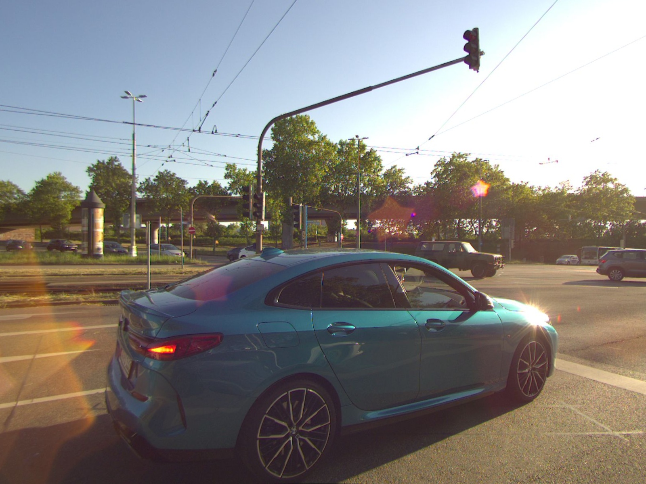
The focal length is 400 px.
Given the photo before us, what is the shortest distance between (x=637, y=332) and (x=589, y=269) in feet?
54.7

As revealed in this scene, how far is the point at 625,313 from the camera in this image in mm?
9250

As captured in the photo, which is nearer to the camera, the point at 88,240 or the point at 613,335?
the point at 613,335

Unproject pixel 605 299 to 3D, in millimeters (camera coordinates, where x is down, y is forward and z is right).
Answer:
(1586, 11368, 8071)

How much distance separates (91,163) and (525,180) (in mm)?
74411

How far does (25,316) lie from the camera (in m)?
7.77

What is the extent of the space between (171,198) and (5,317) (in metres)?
71.3

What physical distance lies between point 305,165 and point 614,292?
40.3 metres

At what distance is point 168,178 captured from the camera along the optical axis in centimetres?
7326

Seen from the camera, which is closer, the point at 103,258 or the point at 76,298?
the point at 76,298

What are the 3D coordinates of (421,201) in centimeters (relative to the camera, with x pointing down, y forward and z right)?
(-709, 7351, 1823)

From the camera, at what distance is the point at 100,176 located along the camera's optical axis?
6759cm

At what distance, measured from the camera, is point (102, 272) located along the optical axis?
19.3 meters

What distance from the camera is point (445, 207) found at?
68.9m

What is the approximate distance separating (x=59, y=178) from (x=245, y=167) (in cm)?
4330

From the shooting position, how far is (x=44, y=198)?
7333 centimetres

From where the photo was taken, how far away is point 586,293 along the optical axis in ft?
42.6

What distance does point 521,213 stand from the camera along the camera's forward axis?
6559cm

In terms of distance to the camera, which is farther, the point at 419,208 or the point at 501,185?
the point at 419,208

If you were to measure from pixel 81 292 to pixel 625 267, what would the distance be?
24.0 meters

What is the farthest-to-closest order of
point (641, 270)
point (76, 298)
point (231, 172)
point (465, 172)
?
point (465, 172) > point (231, 172) > point (641, 270) > point (76, 298)

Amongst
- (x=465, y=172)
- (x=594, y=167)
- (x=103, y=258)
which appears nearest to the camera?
(x=103, y=258)

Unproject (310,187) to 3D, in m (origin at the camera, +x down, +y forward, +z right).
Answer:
(-7.72, 58.78, -1.80)
